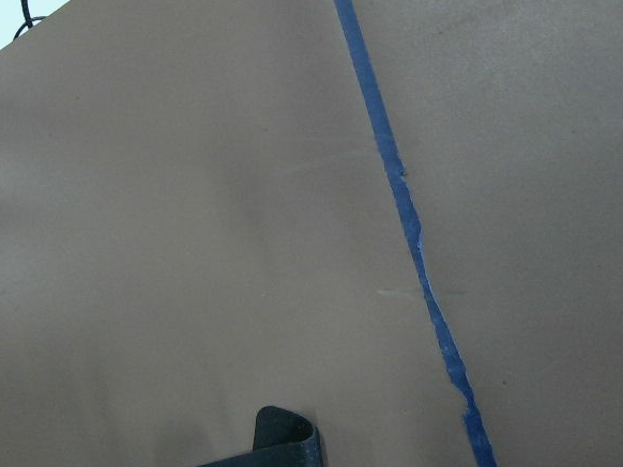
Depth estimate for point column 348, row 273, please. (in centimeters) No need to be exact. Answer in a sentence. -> The camera is separated from point column 348, row 273 by 29 centimeters.
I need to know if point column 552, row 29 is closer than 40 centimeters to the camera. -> Yes
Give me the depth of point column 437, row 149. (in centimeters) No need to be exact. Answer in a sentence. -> Relative to the camera, point column 437, row 149 sits at a depth of 27 centimeters.
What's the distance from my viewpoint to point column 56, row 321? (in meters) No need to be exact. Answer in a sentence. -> Along the camera's viewing axis, point column 56, row 321 is 0.39 meters out.
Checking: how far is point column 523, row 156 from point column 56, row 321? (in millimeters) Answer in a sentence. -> The real-world distance between point column 523, row 156 and point column 56, row 321 is approximately 353 millimeters.
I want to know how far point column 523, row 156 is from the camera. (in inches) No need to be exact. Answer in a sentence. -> Looking through the camera, point column 523, row 156 is about 10 inches away.
